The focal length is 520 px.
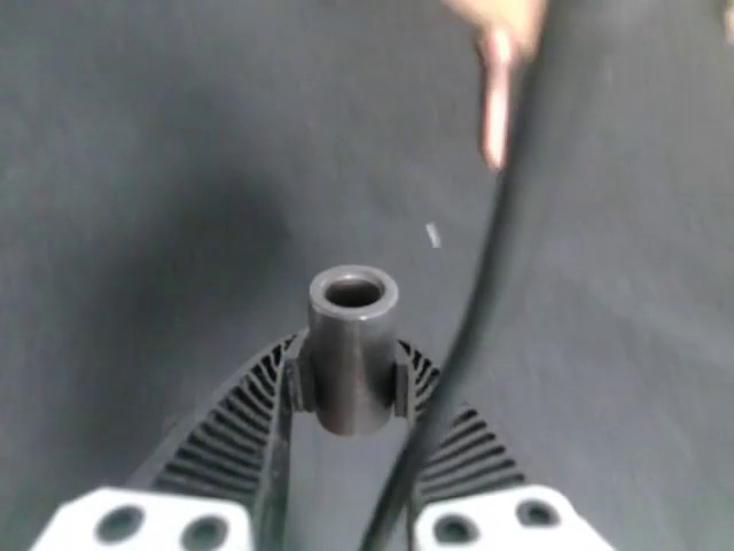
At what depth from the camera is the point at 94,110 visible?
25.0 centimetres

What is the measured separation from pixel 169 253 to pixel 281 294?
5.4cm

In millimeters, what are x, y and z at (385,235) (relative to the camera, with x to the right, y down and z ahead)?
(1, -19, 247)

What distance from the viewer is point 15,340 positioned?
0.702 ft

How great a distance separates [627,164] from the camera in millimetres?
272

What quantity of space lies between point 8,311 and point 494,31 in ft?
0.862

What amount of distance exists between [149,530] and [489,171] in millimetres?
228

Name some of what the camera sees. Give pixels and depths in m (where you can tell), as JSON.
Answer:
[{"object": "short dark grey tubular sleeve", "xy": [352, 346], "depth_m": 0.111}, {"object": "black cable", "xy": [482, 288]}]

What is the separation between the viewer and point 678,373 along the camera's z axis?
0.240 meters

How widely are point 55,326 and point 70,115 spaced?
103 millimetres

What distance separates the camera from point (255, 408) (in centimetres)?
10.3

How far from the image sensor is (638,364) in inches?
9.44

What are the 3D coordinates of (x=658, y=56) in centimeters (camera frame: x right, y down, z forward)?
(15.7, -12.5, 29.6)

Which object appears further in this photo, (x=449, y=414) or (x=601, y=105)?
(x=601, y=105)

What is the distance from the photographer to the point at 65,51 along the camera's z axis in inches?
10.11

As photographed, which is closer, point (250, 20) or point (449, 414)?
point (449, 414)

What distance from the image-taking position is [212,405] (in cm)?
10.0
